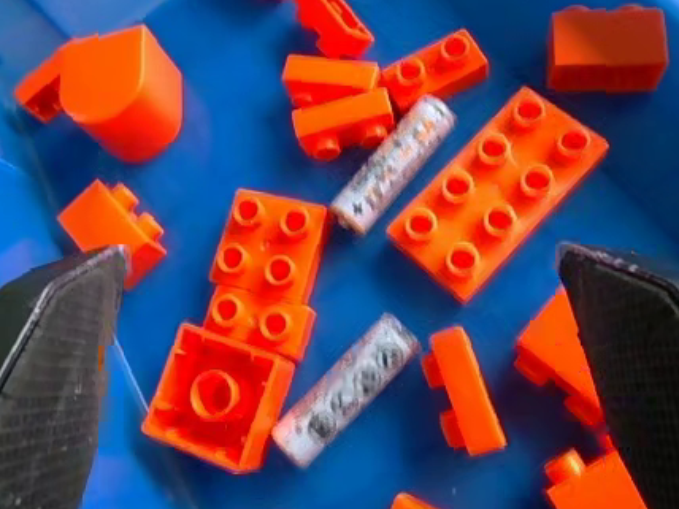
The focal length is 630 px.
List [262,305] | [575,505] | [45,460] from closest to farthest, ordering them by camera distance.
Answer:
[45,460] < [575,505] < [262,305]

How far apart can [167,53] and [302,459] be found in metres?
0.150

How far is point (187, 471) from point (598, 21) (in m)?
0.173

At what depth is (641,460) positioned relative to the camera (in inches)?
3.26

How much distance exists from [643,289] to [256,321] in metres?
0.114

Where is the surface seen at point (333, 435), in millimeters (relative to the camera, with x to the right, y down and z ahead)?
(-2, 46, 164)

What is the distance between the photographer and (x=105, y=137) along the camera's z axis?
0.633 feet

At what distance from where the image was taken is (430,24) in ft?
0.684

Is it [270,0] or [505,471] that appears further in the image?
[270,0]

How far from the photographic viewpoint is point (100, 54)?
0.621 ft

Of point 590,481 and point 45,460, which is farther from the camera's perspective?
point 590,481

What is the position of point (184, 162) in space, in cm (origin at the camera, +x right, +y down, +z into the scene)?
(-5.2, -3.1, 20.8)

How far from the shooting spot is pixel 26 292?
0.072 meters

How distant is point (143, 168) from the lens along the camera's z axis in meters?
0.209

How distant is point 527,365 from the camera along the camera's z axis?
0.164 metres

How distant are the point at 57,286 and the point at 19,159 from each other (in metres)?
0.153

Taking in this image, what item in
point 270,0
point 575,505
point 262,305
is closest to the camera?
point 575,505

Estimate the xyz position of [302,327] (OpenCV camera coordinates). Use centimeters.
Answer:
(-1.0, 2.0, 17.3)

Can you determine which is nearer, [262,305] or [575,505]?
[575,505]

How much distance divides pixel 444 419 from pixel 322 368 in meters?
0.037

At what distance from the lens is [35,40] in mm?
210

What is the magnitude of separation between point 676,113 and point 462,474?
4.56 inches

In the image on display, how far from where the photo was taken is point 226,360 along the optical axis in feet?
0.551
